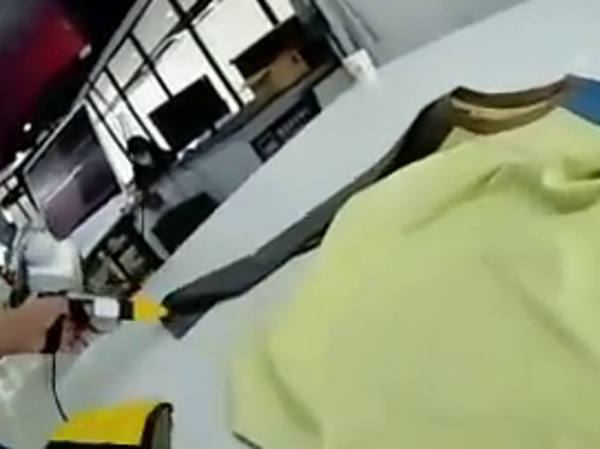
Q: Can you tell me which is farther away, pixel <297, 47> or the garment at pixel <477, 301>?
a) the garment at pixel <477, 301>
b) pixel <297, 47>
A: b) pixel <297, 47>
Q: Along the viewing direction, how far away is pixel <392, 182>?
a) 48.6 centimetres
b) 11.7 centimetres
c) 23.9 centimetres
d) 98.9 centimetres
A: a) 48.6 centimetres
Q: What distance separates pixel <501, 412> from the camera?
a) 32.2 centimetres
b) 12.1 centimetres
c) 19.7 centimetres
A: c) 19.7 centimetres
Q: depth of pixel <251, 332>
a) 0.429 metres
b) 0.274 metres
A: a) 0.429 metres
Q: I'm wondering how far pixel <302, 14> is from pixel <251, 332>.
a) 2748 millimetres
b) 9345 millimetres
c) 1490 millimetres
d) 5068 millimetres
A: a) 2748 millimetres
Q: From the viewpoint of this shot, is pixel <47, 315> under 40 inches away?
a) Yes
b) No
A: a) Yes
